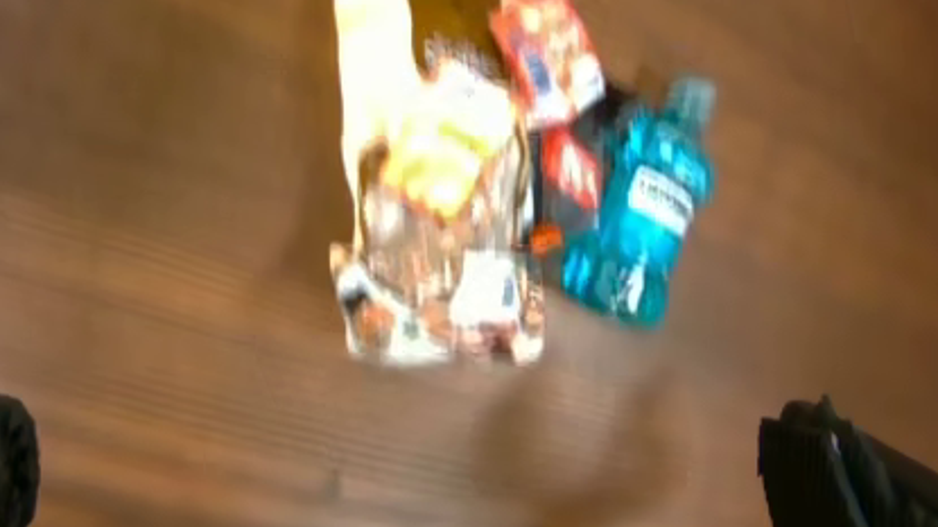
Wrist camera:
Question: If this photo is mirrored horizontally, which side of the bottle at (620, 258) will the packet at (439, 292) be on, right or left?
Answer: Right

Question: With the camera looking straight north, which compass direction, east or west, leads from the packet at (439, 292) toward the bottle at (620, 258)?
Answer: East

